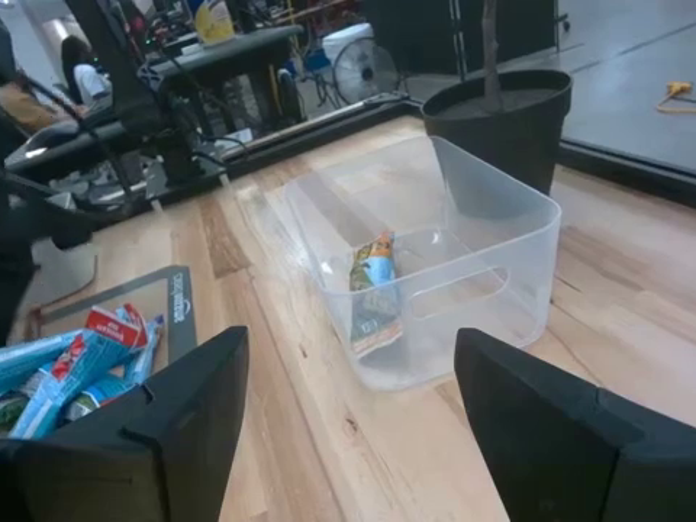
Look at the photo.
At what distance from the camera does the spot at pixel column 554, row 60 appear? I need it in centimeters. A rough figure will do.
The depth is 420 cm.

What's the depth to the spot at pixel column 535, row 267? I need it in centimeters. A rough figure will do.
The depth is 26 cm.

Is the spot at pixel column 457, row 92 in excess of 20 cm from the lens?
Yes

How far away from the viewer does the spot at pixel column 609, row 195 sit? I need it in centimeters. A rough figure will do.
42 cm.

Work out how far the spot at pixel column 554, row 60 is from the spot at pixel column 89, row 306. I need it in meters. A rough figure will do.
Approximately 4.62 m.

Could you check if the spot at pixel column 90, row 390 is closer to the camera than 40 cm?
Yes

